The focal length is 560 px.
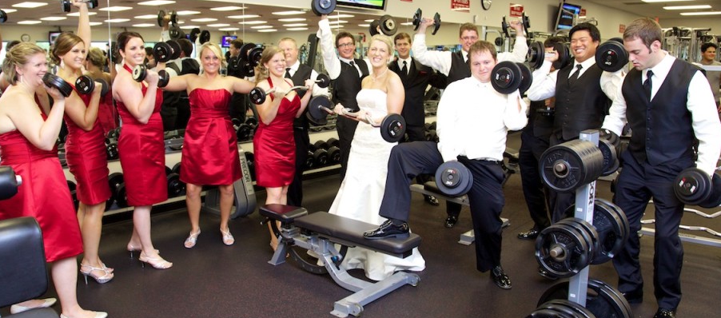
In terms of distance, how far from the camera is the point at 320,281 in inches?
127

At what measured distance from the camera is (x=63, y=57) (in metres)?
2.98

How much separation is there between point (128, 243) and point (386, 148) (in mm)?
1964

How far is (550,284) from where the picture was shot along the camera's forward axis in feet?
10.4

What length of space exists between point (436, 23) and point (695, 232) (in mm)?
2509

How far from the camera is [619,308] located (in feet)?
6.86

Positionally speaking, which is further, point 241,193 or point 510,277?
point 241,193

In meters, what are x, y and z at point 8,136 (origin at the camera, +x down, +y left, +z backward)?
(-0.10, 1.52, -2.39)

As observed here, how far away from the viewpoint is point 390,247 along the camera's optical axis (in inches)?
109

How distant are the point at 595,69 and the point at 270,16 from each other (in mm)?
3307

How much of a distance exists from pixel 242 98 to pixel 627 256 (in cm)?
374

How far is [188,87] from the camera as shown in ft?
12.0

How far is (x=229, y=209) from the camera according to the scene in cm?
387

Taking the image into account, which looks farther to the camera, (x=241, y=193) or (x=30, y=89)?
(x=241, y=193)

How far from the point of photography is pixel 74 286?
8.58 feet

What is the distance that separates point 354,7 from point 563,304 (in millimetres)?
4832

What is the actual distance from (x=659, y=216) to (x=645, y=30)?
2.78 feet

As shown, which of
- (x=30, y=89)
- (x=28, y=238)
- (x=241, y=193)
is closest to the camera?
(x=28, y=238)

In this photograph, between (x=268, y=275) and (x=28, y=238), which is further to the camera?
(x=268, y=275)

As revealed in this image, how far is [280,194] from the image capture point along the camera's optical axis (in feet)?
12.3

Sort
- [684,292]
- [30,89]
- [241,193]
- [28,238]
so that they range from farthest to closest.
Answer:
[241,193] → [684,292] → [30,89] → [28,238]

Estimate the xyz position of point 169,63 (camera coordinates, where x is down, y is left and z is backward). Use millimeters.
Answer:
(-760, 1525, -4438)

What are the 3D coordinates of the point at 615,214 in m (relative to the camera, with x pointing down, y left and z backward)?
(0.20, -0.93, -2.06)
